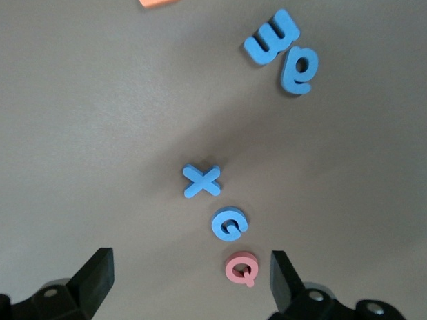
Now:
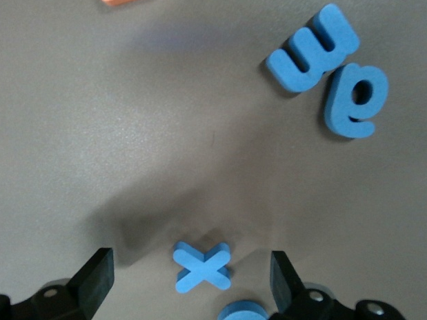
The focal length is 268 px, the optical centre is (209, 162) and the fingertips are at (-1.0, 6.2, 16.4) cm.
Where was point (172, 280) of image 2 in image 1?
[182, 190]
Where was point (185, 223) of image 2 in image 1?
[191, 151]
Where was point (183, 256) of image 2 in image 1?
[189, 172]
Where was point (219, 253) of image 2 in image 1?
[212, 170]
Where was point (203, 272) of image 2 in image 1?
[202, 183]
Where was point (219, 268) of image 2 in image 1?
[212, 180]
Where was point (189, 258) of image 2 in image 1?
[193, 174]
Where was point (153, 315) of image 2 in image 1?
[169, 215]
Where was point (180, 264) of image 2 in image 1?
[187, 177]
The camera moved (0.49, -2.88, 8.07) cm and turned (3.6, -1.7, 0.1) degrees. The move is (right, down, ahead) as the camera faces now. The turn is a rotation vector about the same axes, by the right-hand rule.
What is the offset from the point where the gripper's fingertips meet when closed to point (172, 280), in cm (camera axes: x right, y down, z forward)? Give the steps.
Match in image 1: (182, 190)
Lens distortion: small
With the camera's turn undone = (182, 190) rotated by (-3.6, 1.7, -0.1) degrees = (190, 207)
Shift in y = 207 − 280 = -73 px
Pixels from centre = 207 − 162 = 45 px
Depth = (focal length × move down − pixels from centre × move ahead) / shift = (268 × (-2.88) − 45 × 8.07) / (-73) = (-771.84 − 363.15) / (-73) = -1134.99 / (-73) = 15.5 cm
Right of the camera = (x − centre x) × depth / focal length = (172 − 209) × 15.5 / 268 = -2.1 cm
Down from the camera = (y − centre y) × depth / focal length = (280 − 162) × 15.5 / 268 = 6.8 cm
Offset = (right, down, depth) − fingertips = (-2.1, 6.8, 15.5) − (-1.0, 6.2, 16.4) = (-1.1, 0.6, -0.9) cm
If I closed now, would that point be between the fingertips? yes
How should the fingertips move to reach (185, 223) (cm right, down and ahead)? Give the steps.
Match in image 1: (191, 151)
Lens distortion: small
With the camera's turn undone = (191, 151) rotated by (-3.6, 1.7, -0.1) degrees = (199, 168)
Shift in y = 168 − 223 = -55 px
Pixels from centre = 168 − 162 = 6 px
Depth = (focal length × move down − pixels from centre × move ahead) / shift = (268 × (-2.88) − 6 × 8.07) / (-55) = (-771.84 − 48.42) / (-55) = -820.26 / (-55) = 14.9 cm
Right of the camera = (x − centre x) × depth / focal length = (185 − 209) × 14.9 / 268 = -1.3 cm
Down from the camera = (y − centre y) × depth / focal length = (223 − 162) × 14.9 / 268 = 3.4 cm
Offset = (right, down, depth) − fingertips = (-1.3, 3.4, 14.9) − (-1.0, 6.2, 16.4) = (-0.3, -2.8, -1.5) cm
If I closed now, would that point be between the fingertips? no
